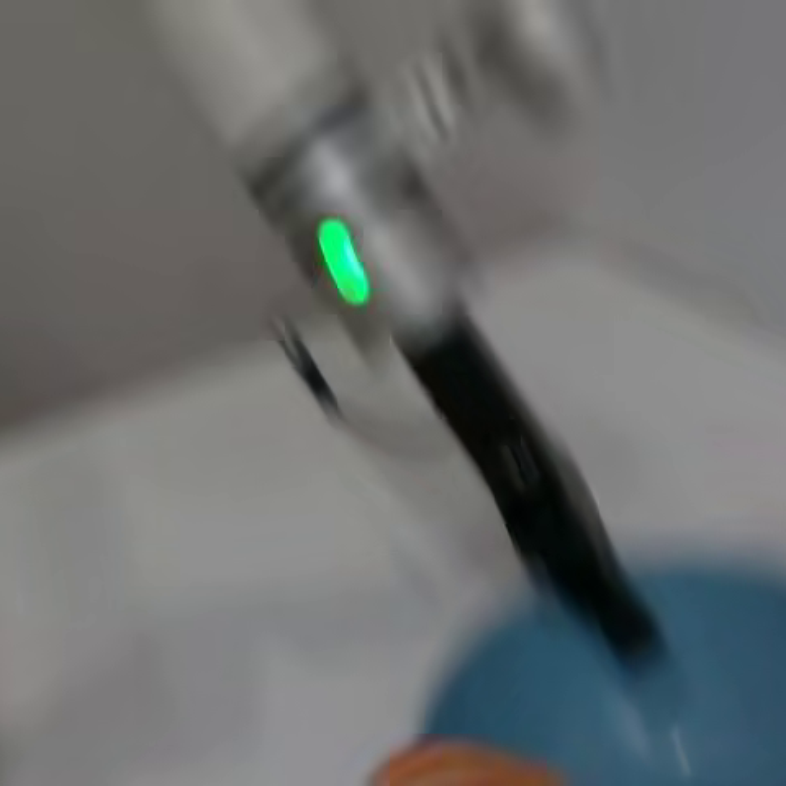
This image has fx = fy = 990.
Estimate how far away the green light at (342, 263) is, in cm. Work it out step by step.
Physical size: about 3.3 cm
Opposite edges: (325, 218), (359, 305)
Apparent size = sqrt((359 - 325)^2 + (305 - 218)^2) = 93 px
Distance = focal length * physical size / apparent size = 990 * 3.3 / 93 = 35.1 cm
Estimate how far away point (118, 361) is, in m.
1.288
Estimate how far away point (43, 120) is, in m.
1.124
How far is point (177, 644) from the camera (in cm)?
54.3
